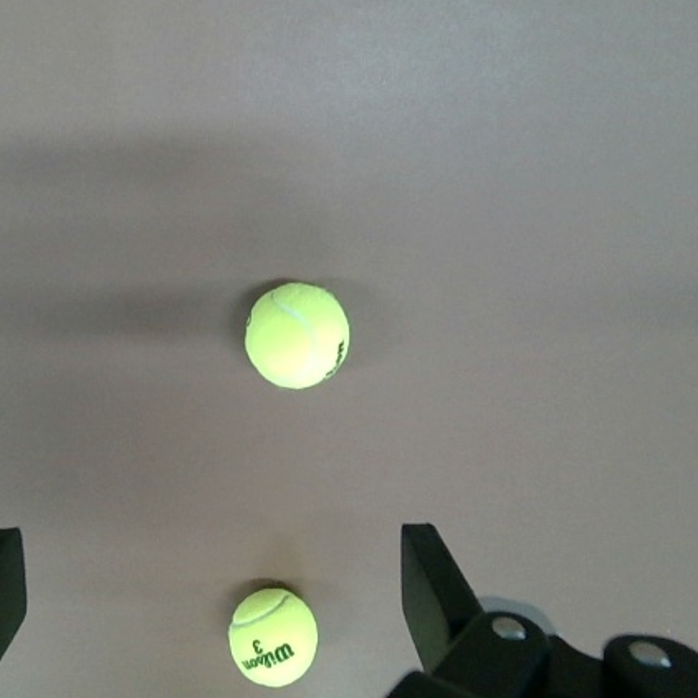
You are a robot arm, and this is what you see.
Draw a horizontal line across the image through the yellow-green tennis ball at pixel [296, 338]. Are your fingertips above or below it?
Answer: Below.
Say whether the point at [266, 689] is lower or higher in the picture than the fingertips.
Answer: Lower.
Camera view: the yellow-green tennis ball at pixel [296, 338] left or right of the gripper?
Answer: Right.
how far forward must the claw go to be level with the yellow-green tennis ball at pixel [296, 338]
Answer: Roughly 9.0in.
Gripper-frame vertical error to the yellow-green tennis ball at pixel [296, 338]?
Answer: 0.5in up.
